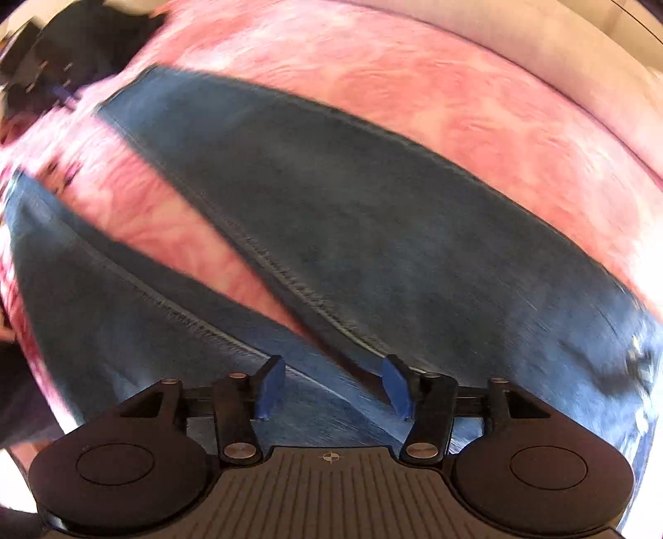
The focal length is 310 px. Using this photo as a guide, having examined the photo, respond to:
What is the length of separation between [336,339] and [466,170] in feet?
0.713

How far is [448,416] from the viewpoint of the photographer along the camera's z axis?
0.227 ft

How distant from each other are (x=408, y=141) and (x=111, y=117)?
414 millimetres

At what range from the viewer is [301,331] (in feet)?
0.730

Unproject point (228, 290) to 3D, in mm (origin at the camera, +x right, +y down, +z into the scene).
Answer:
(-73, 5, 236)

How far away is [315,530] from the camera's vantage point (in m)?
0.037

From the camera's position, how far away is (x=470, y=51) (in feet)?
1.201

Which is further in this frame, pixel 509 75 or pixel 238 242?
pixel 509 75

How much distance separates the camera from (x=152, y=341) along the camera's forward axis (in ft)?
0.692

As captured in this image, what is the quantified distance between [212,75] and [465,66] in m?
0.383

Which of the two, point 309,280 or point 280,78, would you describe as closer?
point 309,280

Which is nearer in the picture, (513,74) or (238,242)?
(238,242)

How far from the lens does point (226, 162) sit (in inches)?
11.12

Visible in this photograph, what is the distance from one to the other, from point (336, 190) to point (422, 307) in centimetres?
12.5

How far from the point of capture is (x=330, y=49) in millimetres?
367

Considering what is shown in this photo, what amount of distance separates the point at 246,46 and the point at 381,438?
1.817ft

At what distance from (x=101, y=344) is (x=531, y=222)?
41.5 cm

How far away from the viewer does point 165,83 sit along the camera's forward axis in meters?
0.351

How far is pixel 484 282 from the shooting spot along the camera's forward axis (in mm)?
230

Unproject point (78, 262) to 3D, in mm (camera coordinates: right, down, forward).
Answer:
(-242, -21, 238)

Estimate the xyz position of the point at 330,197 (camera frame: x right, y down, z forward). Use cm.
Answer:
(0.8, -7.5, 26.2)
